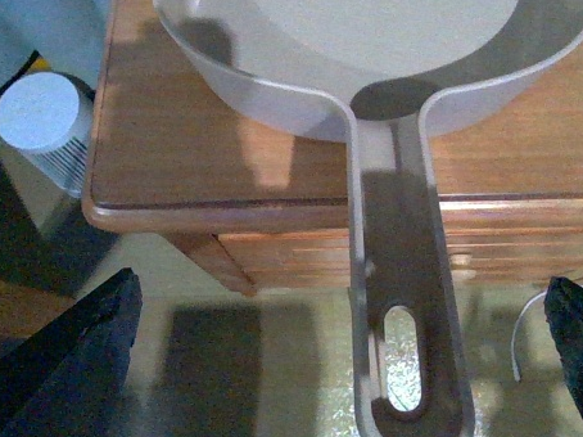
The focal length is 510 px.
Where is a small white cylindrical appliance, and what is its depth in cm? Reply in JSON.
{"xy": [43, 113], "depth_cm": 64.5}
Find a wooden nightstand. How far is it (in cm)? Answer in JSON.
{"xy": [582, 183], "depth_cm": 25.8}
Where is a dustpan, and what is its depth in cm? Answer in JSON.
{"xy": [379, 35], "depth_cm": 29.0}
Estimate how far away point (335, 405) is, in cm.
68.3
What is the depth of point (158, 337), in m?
0.722
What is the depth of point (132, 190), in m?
0.262
